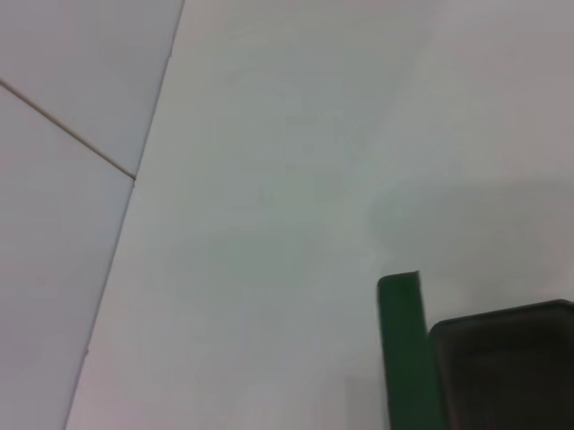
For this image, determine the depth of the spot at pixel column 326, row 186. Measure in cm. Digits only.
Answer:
32.6
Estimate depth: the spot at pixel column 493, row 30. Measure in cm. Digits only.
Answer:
31.7
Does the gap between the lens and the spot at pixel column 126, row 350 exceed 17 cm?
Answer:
yep
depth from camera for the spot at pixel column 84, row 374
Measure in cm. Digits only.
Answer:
35.6
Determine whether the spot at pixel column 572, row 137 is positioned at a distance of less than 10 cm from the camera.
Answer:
nope
